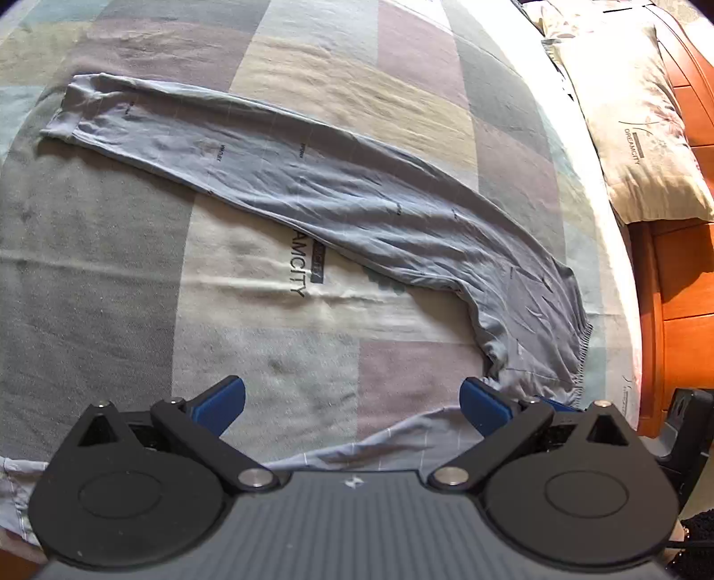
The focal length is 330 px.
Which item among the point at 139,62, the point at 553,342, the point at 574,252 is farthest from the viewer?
the point at 574,252

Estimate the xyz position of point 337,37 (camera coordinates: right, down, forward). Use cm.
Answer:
(-2.1, -35.8, 34.7)

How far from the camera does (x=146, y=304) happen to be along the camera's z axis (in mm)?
228

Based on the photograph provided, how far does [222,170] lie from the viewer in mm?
268

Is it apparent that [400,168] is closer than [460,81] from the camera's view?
Yes

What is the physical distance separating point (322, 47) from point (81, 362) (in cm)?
43.7

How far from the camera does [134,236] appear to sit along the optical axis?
0.23m

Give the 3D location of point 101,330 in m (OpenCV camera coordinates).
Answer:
(-0.198, 0.023, 0.208)

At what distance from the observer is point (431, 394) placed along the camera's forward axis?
13.35 inches

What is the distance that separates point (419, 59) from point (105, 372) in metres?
0.57

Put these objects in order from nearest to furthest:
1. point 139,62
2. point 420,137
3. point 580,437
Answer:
1. point 580,437
2. point 139,62
3. point 420,137

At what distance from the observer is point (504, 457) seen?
0.217 ft

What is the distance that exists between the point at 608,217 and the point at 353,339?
783 mm

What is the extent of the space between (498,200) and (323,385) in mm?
349

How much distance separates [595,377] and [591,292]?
0.17 metres

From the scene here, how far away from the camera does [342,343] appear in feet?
0.99

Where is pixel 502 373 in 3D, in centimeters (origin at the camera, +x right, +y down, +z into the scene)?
(18.2, 8.8, 37.2)

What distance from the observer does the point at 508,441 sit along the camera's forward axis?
72 millimetres

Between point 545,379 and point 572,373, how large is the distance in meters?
0.09

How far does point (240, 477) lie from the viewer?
0.06m

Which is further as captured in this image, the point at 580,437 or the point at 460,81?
the point at 460,81

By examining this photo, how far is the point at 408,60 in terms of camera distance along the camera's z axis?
400mm

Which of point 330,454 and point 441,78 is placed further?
point 441,78
